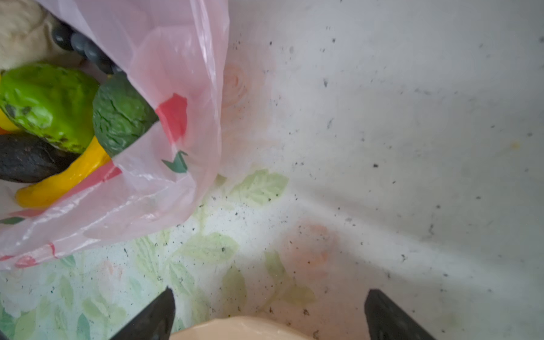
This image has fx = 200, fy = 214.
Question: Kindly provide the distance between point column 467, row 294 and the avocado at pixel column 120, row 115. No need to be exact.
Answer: ~268 millimeters

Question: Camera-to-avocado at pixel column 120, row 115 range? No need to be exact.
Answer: ~153 millimeters

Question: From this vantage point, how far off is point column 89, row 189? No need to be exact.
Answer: ~138 millimeters

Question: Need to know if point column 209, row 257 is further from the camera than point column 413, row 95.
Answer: yes

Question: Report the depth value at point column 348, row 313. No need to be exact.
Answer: ~150 millimeters

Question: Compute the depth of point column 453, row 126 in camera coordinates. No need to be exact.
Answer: ~140 millimeters

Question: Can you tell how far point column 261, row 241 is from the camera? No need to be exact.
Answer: ~173 millimeters

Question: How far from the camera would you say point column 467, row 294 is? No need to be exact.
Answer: ~131 millimeters

